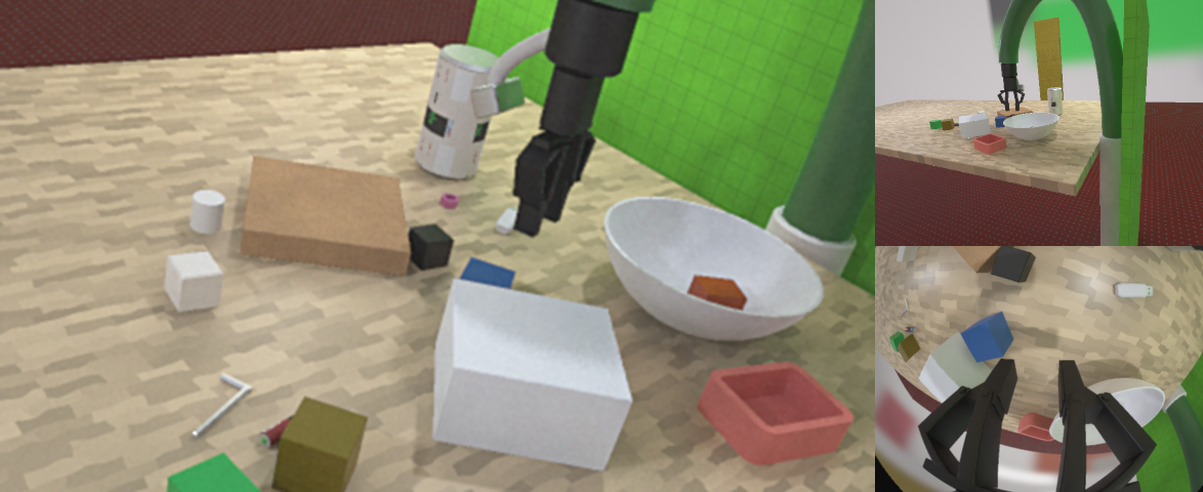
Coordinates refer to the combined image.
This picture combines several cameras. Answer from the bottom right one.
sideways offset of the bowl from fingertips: 0.164 m right
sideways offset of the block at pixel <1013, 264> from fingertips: 0.021 m left
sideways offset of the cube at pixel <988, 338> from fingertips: 0.048 m left
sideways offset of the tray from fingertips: 0.017 m left
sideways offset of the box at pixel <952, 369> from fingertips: 0.106 m left
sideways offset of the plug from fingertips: 0.095 m right
